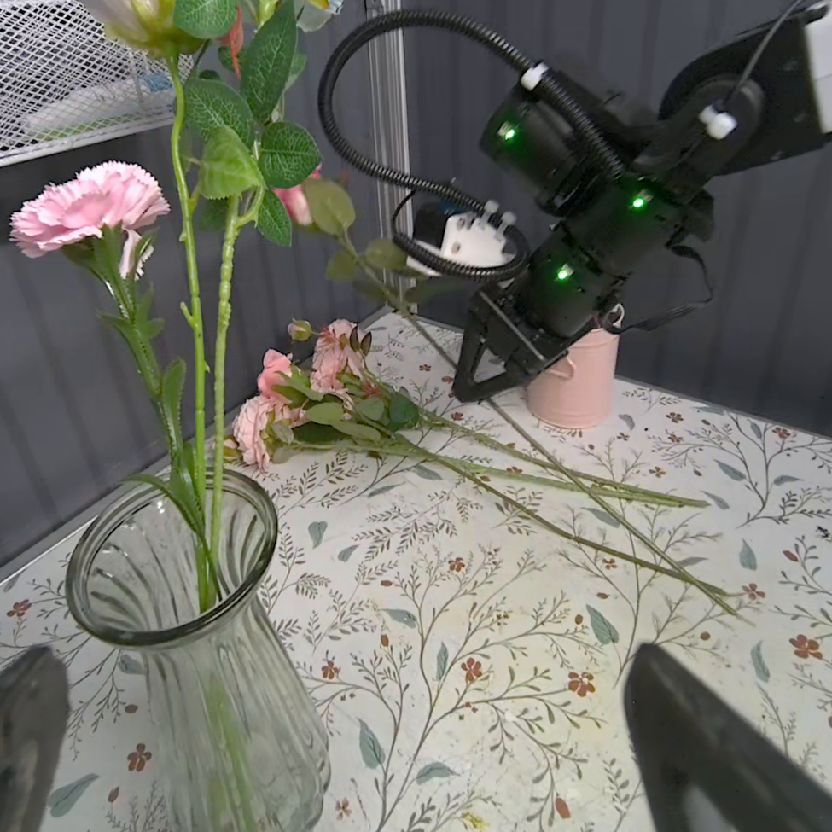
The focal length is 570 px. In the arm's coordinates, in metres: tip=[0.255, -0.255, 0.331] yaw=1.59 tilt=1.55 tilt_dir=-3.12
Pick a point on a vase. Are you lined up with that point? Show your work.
Vase: pixel (246, 687)
Going straight down, the gripper lands: below the picture
Offset right in the picture ≈ -0.071 m
Offset up in the picture ≈ 0.116 m
Picture right, in the arm's axes = (cos(yaw), sin(yaw)) = (cos(1.59), sin(1.59)) = (-0.019, 1.000)
Picture up, in the arm's axes = (-sin(yaw), cos(yaw)) = (-1.000, -0.019)
Move = offset right × picture right + offset up × picture up = -0.071 × (-0.019, 1.000) + 0.116 × (-1.000, -0.019) = (-0.115, -0.073) m
New position = tip + move = (0.255, -0.255) + (-0.115, -0.073) = (0.140, -0.328) m
Distance to move = √((-0.115)² + (-0.073)²) = 0.136 m
Lined up (within 0.02 m)? 0.136 ≥ 0.02, so no
